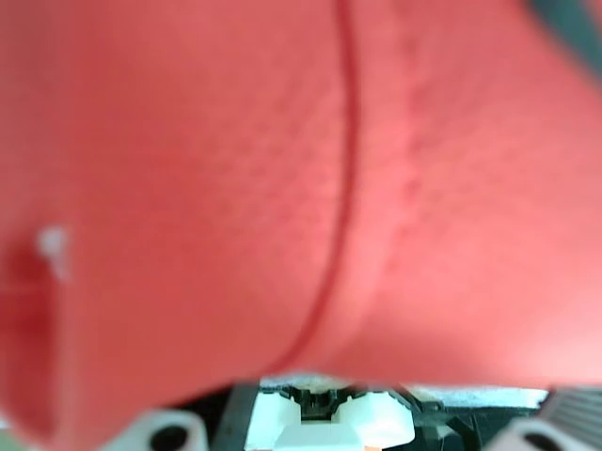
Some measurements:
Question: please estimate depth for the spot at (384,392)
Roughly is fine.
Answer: 23 cm.

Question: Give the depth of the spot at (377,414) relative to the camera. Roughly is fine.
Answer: 22 cm.

